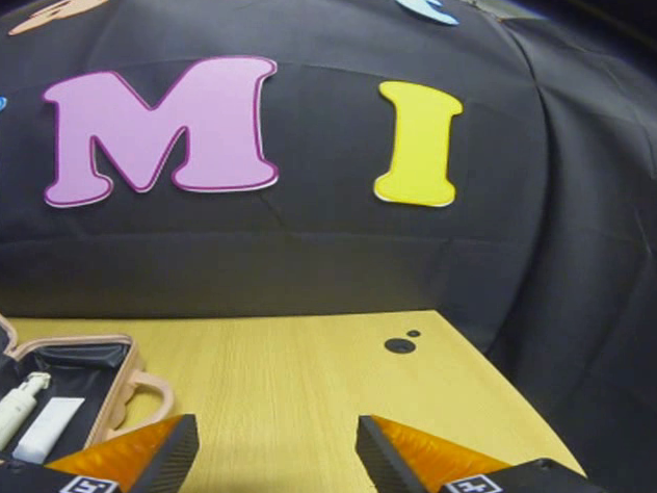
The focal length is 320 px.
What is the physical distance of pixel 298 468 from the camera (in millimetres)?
245

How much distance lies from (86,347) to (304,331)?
1.236 feet

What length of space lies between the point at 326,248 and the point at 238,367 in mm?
264

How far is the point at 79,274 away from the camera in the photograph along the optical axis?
17.09 inches

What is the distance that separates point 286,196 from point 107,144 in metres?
0.299

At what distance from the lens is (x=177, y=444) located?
89 millimetres

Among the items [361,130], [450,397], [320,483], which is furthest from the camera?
[361,130]

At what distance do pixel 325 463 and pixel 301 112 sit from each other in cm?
51.8

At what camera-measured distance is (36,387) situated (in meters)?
0.246

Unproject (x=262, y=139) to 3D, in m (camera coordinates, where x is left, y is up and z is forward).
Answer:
(0.086, 0.184, 0.432)

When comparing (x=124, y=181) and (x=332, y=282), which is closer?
(x=124, y=181)

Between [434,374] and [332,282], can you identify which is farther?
[332,282]

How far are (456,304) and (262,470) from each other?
1.903 feet

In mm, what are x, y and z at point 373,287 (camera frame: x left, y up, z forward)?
(-87, -86, 598)

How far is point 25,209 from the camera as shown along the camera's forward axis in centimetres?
34.4

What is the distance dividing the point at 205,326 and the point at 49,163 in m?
0.457

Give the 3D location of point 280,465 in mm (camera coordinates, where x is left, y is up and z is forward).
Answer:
(40, -250, 245)

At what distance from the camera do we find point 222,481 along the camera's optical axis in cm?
21.0

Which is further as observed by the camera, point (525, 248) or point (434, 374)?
point (525, 248)

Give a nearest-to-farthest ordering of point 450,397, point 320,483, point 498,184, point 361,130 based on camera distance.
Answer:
point 320,483
point 450,397
point 361,130
point 498,184

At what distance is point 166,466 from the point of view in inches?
2.85

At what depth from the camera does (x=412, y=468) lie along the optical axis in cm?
8.0

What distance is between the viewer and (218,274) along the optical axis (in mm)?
513
